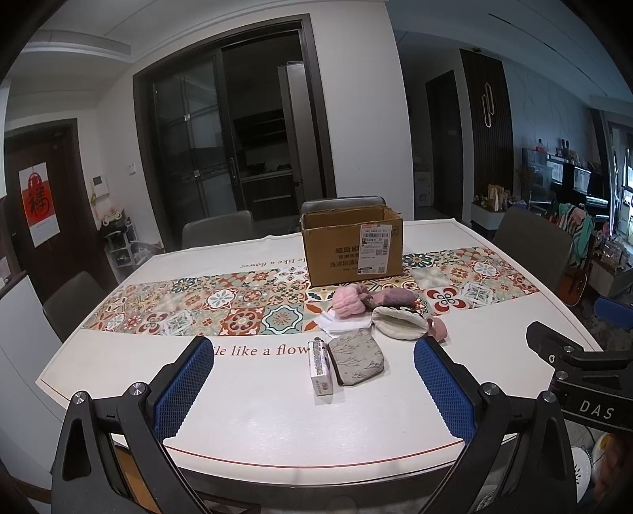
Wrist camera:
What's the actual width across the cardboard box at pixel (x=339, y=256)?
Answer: 22.9cm
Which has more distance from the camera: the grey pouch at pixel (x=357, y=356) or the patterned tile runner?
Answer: the patterned tile runner
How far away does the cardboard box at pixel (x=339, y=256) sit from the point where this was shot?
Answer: 55.8cm
